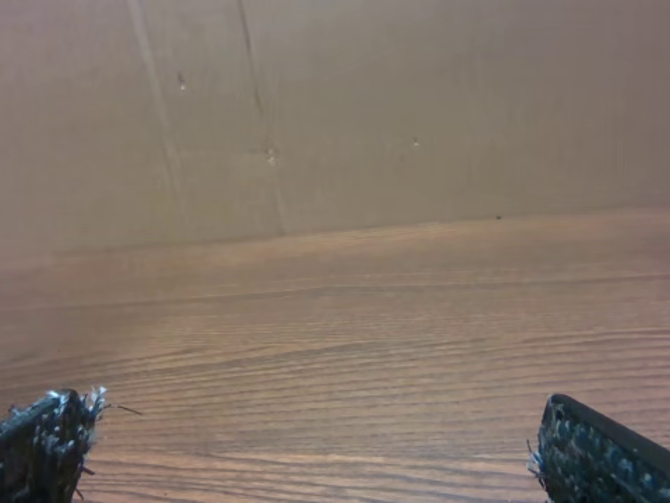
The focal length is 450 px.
The depth at the spot at (210, 133) is 60.6 cm.
Relative to the camera, the spot at (330, 372) sits at a depth of 38.1 cm.
Between the spot at (272, 166) and the spot at (468, 330), the one that lies farther from the camera is the spot at (272, 166).
